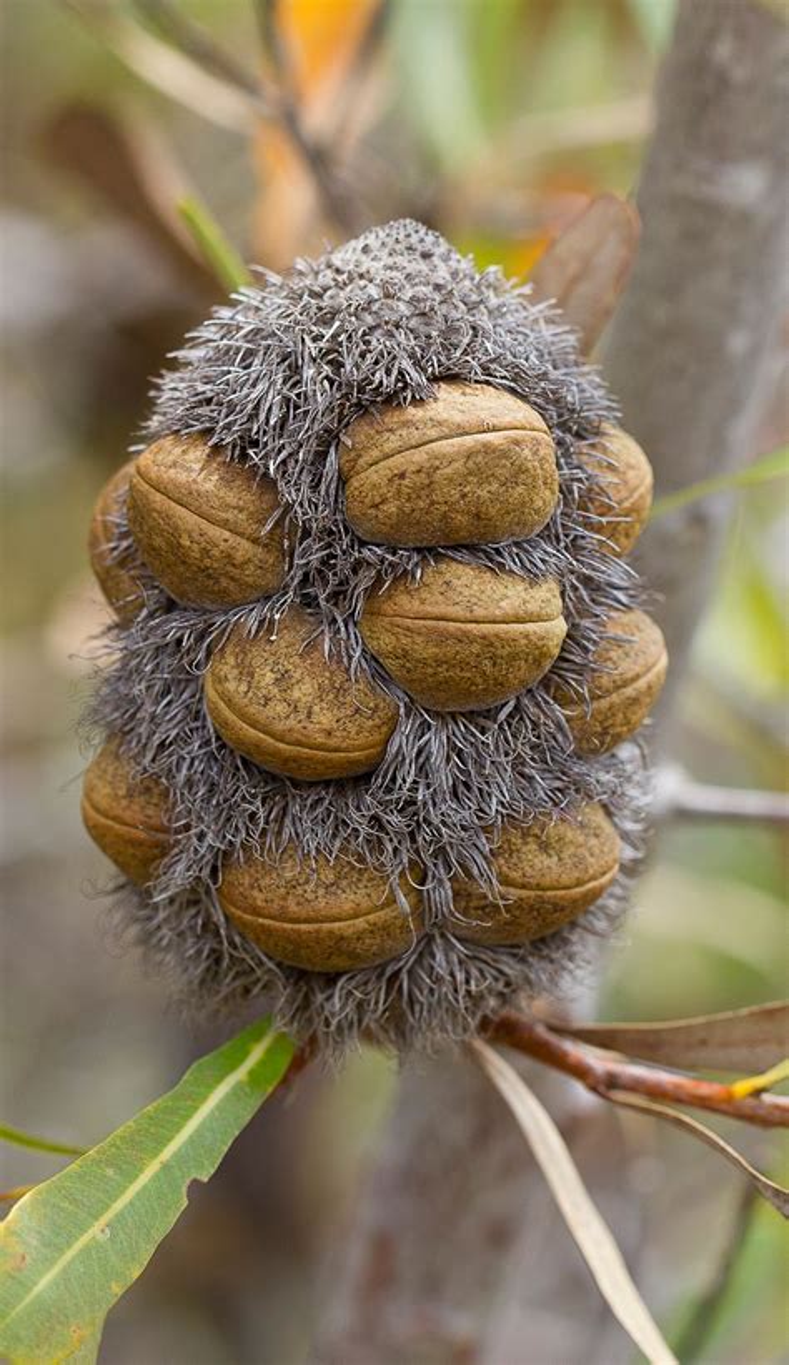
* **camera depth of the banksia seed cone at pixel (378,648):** 25 cm
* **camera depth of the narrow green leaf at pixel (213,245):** 31 cm
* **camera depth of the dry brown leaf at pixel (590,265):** 29 cm
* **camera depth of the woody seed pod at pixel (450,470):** 24 cm
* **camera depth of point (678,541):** 35 cm
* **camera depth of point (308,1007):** 27 cm
